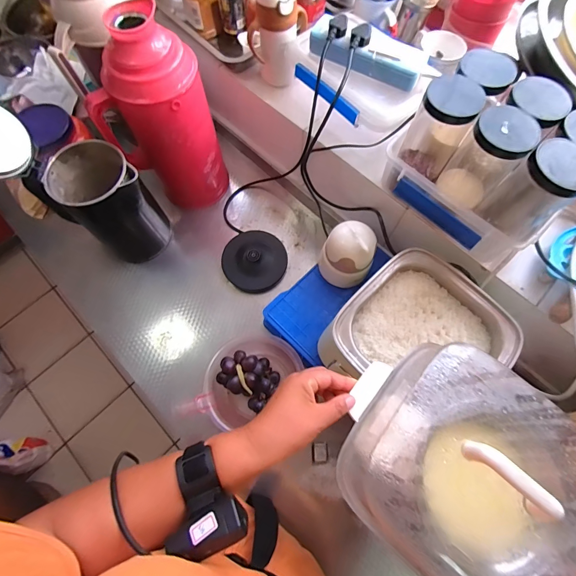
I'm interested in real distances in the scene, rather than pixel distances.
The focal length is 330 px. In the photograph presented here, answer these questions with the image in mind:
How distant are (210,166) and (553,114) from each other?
22.45 inches

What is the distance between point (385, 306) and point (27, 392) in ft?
4.916

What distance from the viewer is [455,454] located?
1.063 feet

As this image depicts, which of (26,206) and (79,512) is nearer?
(79,512)

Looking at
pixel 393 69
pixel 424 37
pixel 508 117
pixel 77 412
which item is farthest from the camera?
pixel 77 412

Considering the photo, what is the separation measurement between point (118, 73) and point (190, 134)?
0.446ft

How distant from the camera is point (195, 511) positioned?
0.308 m

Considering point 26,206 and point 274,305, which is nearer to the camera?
point 274,305

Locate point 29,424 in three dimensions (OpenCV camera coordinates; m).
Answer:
(-1.018, 0.536, 1.318)

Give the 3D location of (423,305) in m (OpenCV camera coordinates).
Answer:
(0.221, 0.027, 0.529)

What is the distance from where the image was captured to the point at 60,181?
1.856 feet

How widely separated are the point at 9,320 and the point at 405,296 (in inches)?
69.54

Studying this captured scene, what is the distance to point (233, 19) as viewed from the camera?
25.53 inches

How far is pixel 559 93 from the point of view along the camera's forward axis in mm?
403

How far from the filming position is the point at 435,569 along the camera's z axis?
0.994 ft

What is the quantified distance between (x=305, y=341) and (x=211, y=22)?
68.2 centimetres

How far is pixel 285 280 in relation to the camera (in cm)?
71.5

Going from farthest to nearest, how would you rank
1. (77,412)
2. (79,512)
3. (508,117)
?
(77,412)
(508,117)
(79,512)

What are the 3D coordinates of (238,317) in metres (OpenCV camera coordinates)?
(-0.104, 0.060, 0.698)

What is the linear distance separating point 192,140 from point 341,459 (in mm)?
563

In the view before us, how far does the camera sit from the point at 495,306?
50.3 cm

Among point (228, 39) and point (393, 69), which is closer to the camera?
point (393, 69)

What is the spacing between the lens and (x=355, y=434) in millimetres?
381
